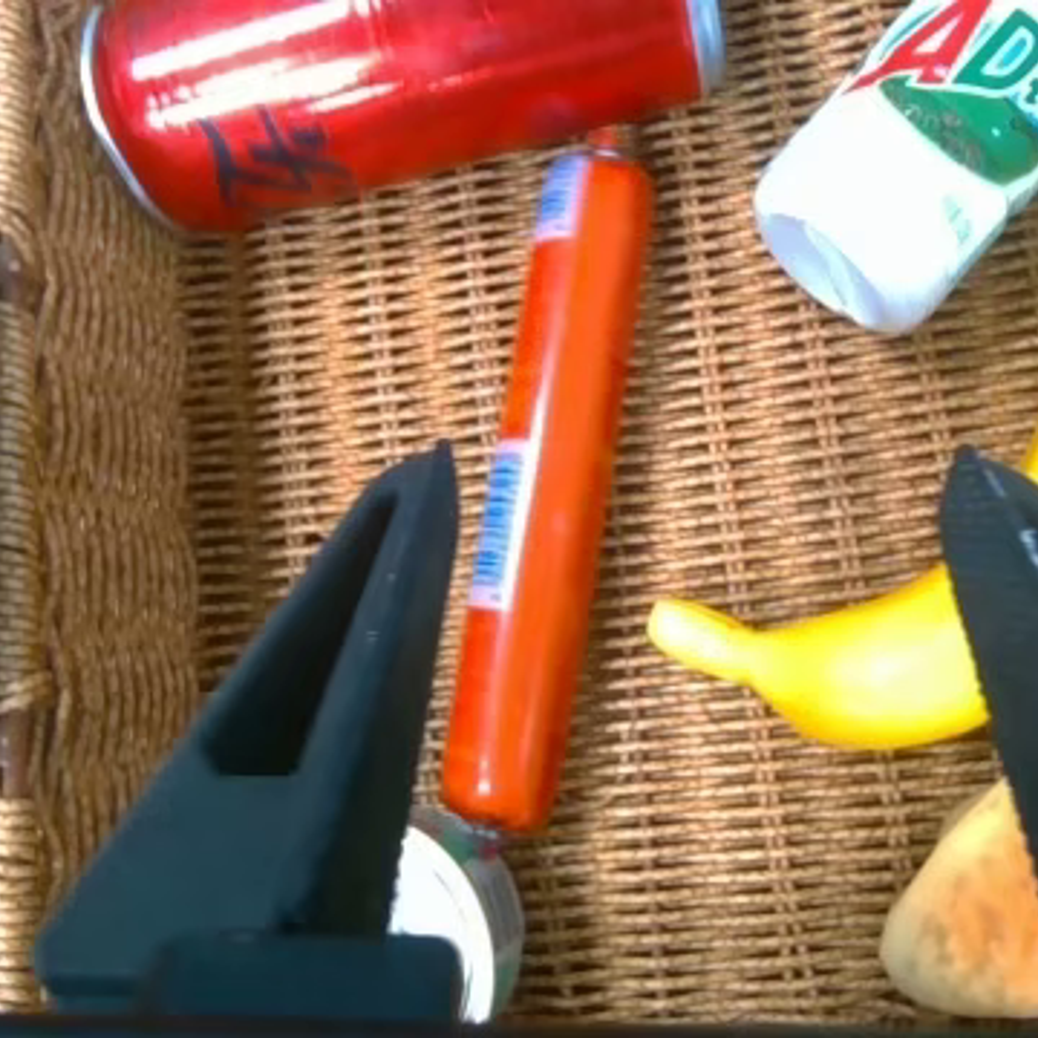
- camera to the orange sausage stick distance pls
(in centimetres)
- 22.3 centimeters
- gripper aperture needed for the orange sausage stick in centimetres?
- 2.9 centimeters
- What size is the orange sausage stick along its longest edge in centimetres?
- 17.2 centimeters
